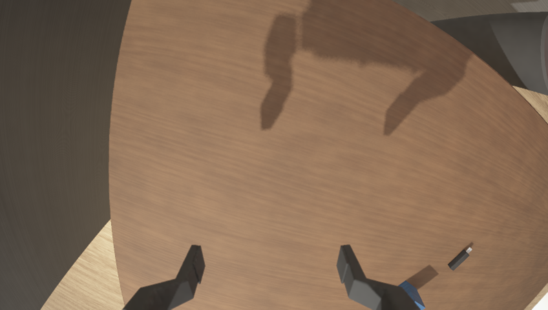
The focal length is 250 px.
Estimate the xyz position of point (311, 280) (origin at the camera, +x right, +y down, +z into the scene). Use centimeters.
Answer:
(3.8, 12.6, 22.8)

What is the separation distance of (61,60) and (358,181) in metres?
0.396

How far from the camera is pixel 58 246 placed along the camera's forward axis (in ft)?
1.034

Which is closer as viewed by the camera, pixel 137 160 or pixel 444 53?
pixel 444 53

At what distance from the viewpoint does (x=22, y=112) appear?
197 mm

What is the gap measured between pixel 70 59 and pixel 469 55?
1.535ft

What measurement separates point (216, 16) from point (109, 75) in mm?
363

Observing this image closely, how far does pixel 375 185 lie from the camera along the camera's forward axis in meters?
0.187

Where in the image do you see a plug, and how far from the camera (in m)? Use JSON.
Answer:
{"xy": [459, 259], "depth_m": 0.215}

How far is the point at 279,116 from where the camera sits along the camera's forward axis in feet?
0.549

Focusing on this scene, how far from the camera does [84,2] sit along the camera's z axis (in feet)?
0.777

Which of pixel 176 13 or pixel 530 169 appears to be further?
pixel 530 169

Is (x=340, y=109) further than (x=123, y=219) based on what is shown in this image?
No

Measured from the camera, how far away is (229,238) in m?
0.208

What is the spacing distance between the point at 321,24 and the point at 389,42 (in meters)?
0.048

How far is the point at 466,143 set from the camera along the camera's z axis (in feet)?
0.562

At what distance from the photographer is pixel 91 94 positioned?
1.126 feet

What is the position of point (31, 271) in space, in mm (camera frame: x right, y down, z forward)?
(-391, 189, 236)
